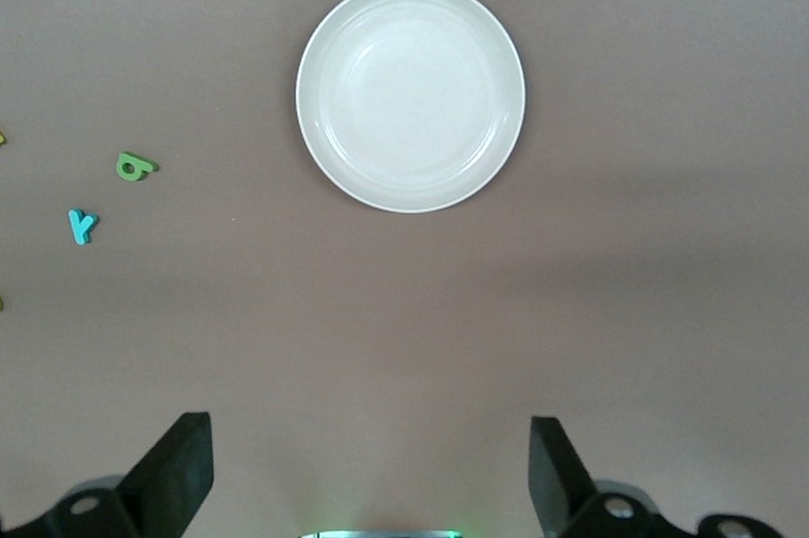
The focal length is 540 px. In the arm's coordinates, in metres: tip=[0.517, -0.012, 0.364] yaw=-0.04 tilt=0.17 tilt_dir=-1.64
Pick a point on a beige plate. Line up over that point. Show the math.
Beige plate: at (408, 97)
Where the gripper would land: (397, 188)
Gap right in the image ~ 0.011 m
Gap up in the image ~ 0.081 m
Image right, in the arm's axes = (cos(yaw), sin(yaw)) = (cos(-0.04), sin(-0.04)) = (0.999, -0.040)
Image up, in the arm's axes = (-sin(yaw), cos(yaw)) = (0.040, 0.999)
Move = gap right * image right + gap up * image up = 0.011 * (0.999, -0.040) + 0.081 * (0.040, 0.999) = (0.014, 0.080) m
Goal = tip + move = (0.517, -0.012) + (0.014, 0.080) = (0.531, 0.068) m
Length of the move = sqrt(0.014**2 + 0.080**2) = 0.081 m
Lined up already (within 0.02 m)? 0.081 >= 0.02, so no
